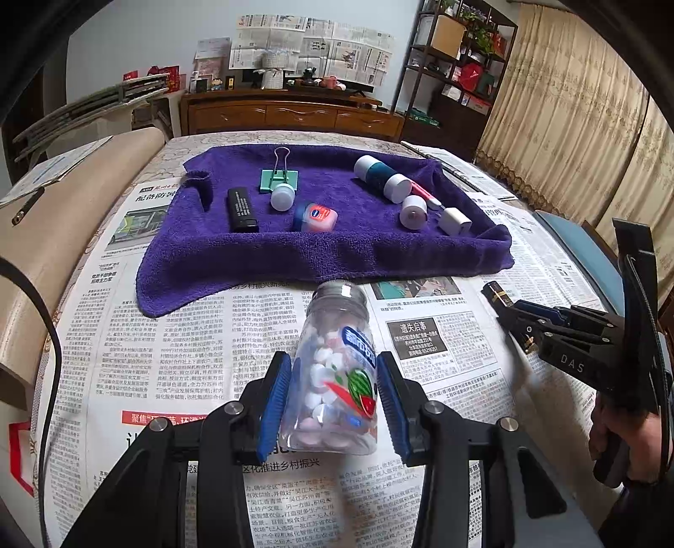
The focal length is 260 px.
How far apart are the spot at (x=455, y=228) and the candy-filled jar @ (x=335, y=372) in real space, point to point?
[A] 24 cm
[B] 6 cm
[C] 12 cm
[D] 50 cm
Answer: A
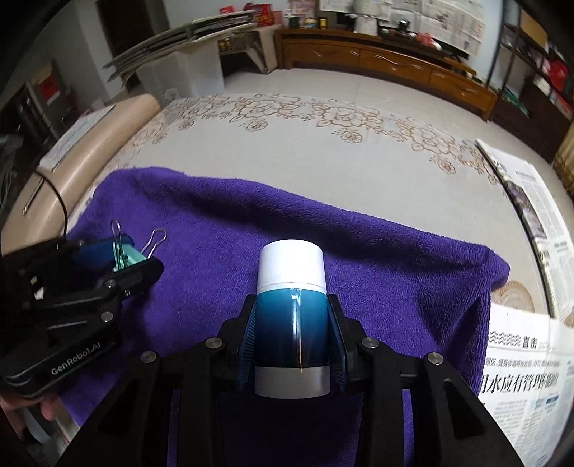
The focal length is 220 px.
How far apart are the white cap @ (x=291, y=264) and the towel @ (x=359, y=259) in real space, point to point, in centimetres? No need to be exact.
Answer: 5 cm.
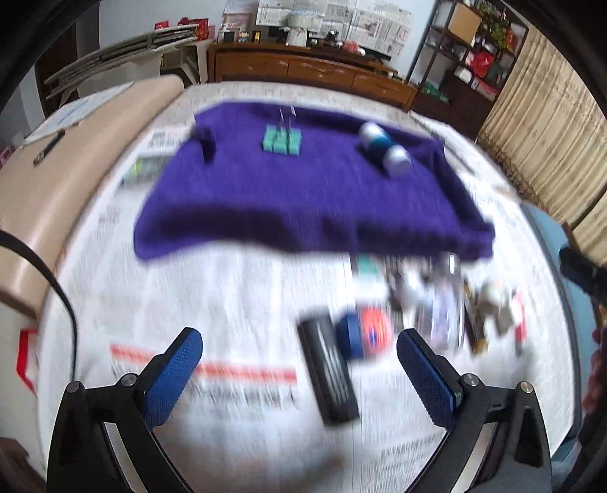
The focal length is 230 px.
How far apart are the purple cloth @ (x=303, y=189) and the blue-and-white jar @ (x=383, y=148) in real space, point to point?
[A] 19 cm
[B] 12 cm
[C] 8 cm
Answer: B
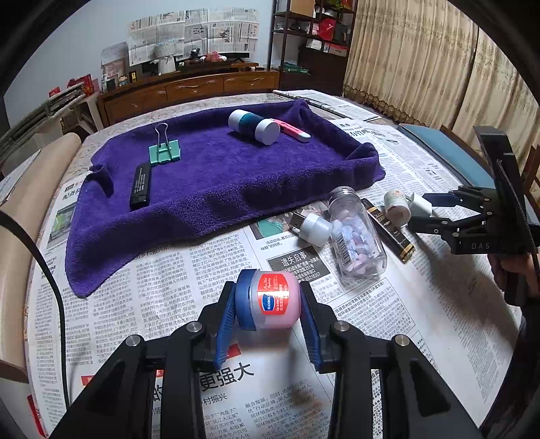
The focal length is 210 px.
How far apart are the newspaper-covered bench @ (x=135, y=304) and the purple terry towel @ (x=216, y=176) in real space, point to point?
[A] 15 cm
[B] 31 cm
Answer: A
